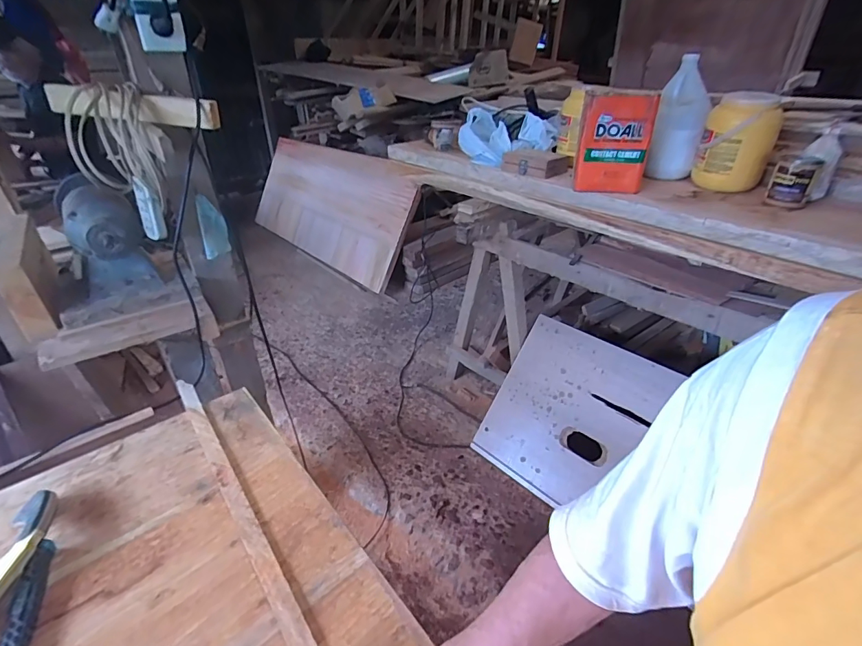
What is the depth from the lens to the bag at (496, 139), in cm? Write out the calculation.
Opposite edges: (458, 134), (555, 144)
Physical size across the line of sight ≈ 33.2 cm
Apparent size = √((555 - 458)² + (144 - 134)²) = 98 px
Focal length ≈ 440 px
Depth = focal length · physical size / apparent size = 440 · 33.2 / 98 = 149.1 cm
